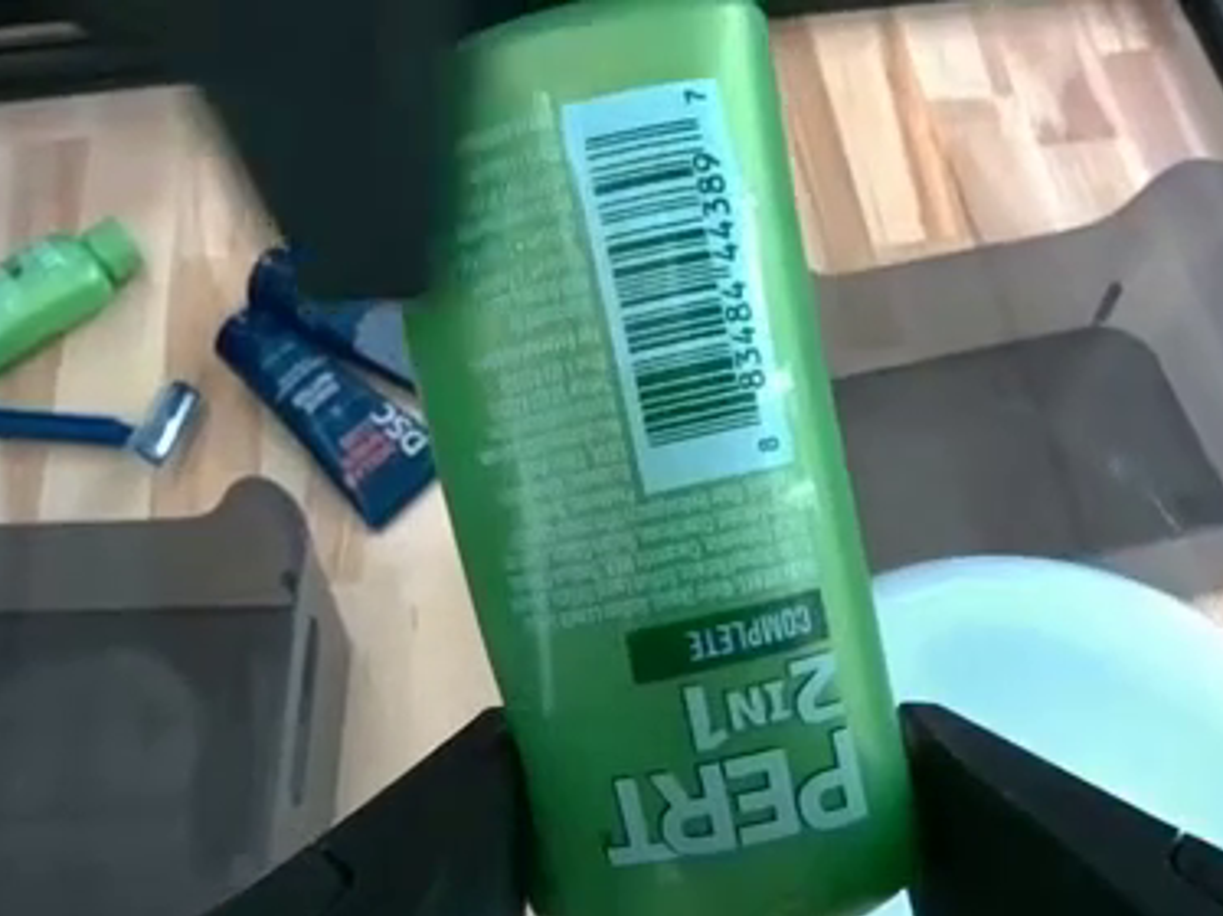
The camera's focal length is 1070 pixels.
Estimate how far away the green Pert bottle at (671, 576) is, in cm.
9.1
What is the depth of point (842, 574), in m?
0.089
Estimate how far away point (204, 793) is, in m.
0.364
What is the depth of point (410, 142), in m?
0.078
